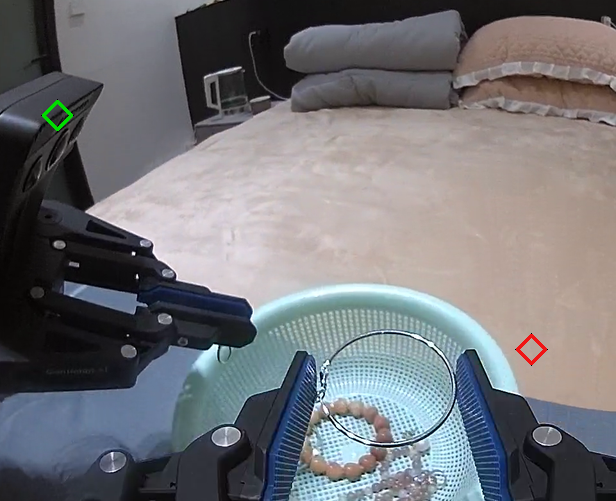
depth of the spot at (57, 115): 121 mm
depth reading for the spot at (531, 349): 294 mm
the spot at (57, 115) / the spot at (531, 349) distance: 363 mm
